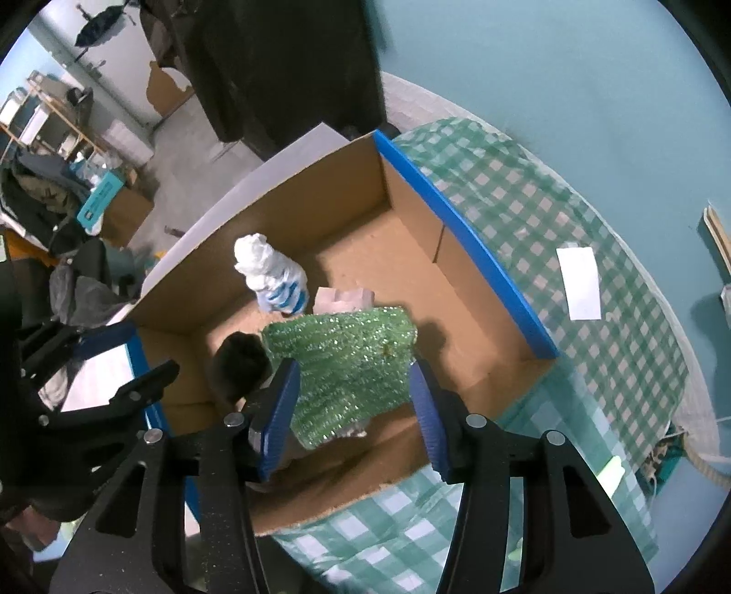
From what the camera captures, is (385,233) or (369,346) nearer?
(369,346)

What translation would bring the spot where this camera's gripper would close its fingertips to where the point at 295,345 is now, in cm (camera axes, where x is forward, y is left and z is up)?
(4.1, 3.7, 0.6)

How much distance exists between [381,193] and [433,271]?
0.100 meters

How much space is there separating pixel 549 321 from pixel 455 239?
50.8 centimetres

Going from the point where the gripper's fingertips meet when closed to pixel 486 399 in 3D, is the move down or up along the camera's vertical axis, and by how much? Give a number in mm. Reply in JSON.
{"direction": "down", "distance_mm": 39}

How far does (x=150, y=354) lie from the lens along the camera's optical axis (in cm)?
23.0

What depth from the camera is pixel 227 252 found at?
0.241m

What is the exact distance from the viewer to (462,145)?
2.220 feet

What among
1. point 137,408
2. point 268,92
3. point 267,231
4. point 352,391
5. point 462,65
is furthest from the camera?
point 268,92

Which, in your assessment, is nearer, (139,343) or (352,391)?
(352,391)

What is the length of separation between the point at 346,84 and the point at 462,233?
85.4 cm

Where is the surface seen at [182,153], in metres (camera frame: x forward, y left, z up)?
(1.494, 1.177, 0.977)

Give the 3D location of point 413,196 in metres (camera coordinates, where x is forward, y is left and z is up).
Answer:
(0.227, -0.051, 0.085)

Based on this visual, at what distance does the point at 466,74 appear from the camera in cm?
53.5

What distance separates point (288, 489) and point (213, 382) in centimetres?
13.7

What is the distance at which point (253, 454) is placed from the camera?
6.7 centimetres

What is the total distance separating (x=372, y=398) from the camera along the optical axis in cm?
16.1

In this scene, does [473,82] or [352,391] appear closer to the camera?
[352,391]

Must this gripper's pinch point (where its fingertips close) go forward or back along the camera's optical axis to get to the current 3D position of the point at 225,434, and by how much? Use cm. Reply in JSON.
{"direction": "back", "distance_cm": 6.1}

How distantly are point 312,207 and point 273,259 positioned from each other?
2.50 inches

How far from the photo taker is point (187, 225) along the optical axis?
50.96 inches

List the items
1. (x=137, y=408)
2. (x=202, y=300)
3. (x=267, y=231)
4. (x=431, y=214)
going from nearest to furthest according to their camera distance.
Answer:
1. (x=137, y=408)
2. (x=431, y=214)
3. (x=267, y=231)
4. (x=202, y=300)

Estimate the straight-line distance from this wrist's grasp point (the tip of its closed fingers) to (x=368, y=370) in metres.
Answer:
0.043

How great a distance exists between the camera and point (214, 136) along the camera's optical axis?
4.785 feet

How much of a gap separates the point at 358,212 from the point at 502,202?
53.6 centimetres

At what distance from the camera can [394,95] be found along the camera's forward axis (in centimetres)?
83.7

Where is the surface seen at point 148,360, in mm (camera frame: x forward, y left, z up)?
(221, 204, -64)
